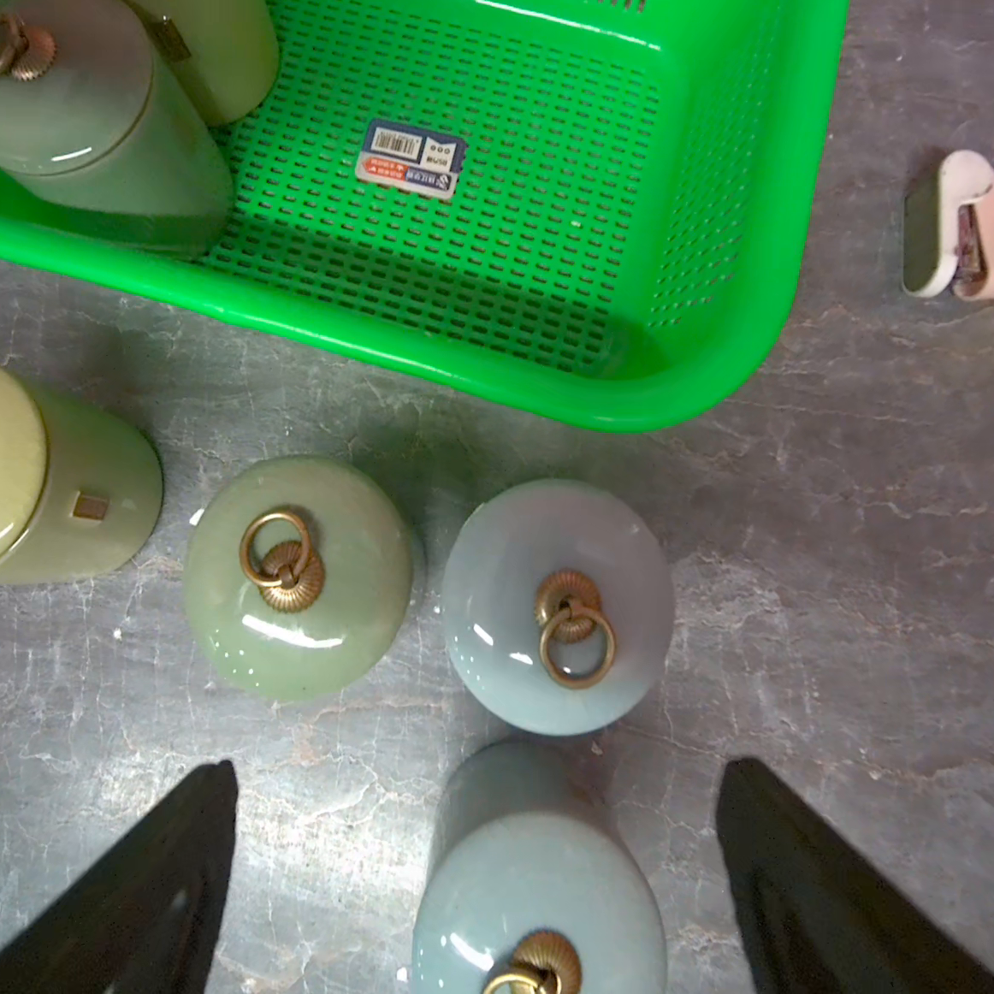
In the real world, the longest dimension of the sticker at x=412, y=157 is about 55 millimetres.
